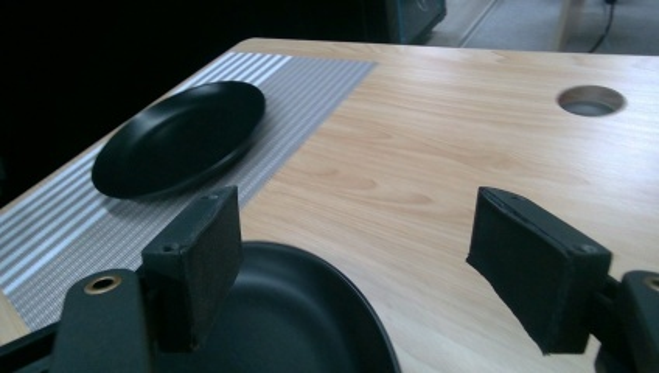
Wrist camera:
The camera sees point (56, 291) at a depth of 11.7 in.
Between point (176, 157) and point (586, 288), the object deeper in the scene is point (176, 157).
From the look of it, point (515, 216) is 3.1 in from the camera.
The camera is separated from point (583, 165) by 10.1 in.
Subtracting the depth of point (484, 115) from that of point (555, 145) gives -1.8 in.
